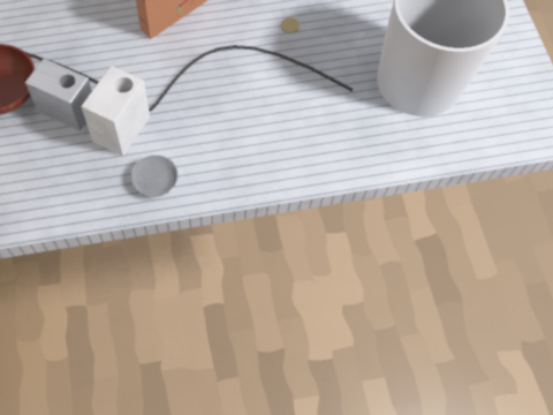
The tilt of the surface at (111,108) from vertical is 90°.
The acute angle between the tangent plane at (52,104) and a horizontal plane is 90°.
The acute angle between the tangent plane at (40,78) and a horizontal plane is 0°.
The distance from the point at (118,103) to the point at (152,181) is 100 millimetres.
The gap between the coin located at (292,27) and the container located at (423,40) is 115 millimetres.
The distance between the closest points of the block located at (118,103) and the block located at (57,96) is 21 millimetres.
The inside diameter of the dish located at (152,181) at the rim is 51 millimetres.
